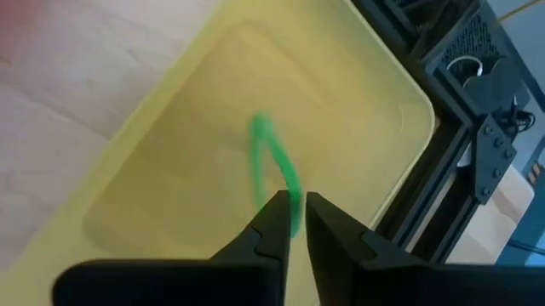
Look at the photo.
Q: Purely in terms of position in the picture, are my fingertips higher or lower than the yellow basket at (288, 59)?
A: The fingertips are lower in the picture.
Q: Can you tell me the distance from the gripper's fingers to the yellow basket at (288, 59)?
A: 113 mm, roughly.
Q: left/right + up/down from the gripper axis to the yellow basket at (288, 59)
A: The gripper should go 1 mm left and 51 mm up.
